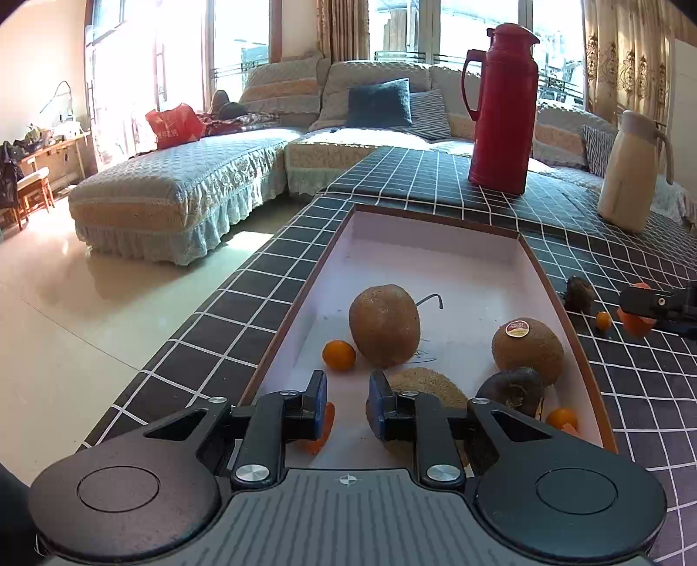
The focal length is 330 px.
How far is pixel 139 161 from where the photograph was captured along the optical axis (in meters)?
1.24

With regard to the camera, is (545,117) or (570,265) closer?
(570,265)

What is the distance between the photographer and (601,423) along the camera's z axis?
5.63 inches

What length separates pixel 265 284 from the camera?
0.31 m

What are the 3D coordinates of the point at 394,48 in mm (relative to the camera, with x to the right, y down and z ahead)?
(356, -2006, 1985)

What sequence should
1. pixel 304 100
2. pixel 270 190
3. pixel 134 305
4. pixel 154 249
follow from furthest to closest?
1. pixel 304 100
2. pixel 270 190
3. pixel 154 249
4. pixel 134 305

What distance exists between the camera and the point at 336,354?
0.22m

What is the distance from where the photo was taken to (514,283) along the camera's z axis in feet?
1.09

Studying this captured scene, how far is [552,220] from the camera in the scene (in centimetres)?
48.6

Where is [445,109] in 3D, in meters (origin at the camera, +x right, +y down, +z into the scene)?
(0.612, -1.221, 1.736)

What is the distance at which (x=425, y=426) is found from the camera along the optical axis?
0.265 feet

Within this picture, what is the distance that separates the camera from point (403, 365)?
0.23 meters

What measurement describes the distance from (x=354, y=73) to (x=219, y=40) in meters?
1.66

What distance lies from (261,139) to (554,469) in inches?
68.56

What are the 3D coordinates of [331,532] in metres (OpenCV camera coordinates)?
(-0.003, 0.039, 0.046)

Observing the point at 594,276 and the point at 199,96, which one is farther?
the point at 199,96

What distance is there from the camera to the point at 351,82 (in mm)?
1856

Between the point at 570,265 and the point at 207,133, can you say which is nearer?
the point at 570,265

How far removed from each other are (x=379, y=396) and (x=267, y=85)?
102.00 inches

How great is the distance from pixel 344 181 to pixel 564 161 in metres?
1.85

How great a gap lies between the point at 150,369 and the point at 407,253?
0.29m

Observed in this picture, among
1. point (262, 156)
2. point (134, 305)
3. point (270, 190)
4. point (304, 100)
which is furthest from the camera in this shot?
point (304, 100)

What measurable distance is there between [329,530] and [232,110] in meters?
2.25
